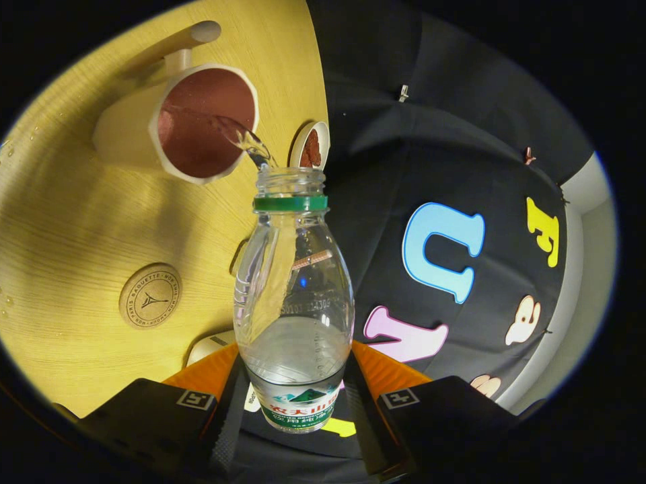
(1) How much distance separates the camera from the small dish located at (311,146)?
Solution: ~0.489 metres
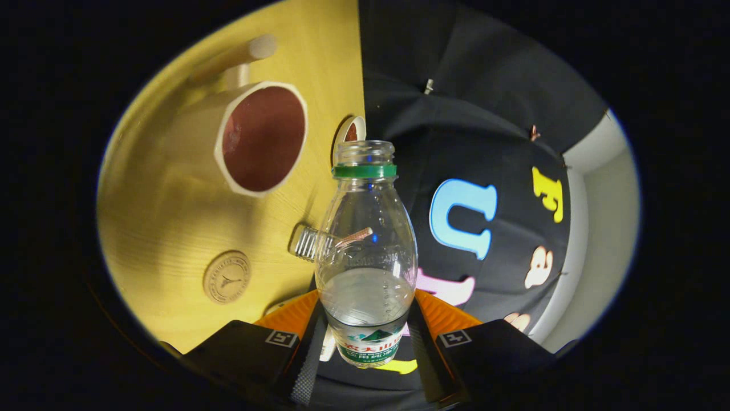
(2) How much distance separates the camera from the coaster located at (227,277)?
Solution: ~0.176 metres
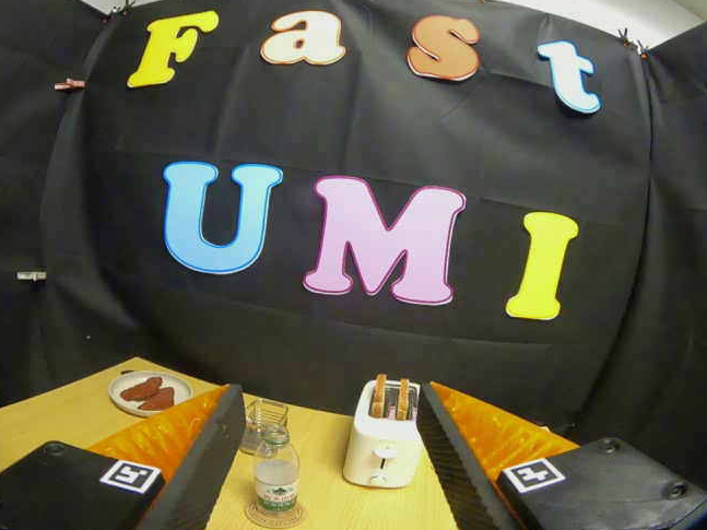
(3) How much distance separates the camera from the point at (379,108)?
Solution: ~0.782 metres
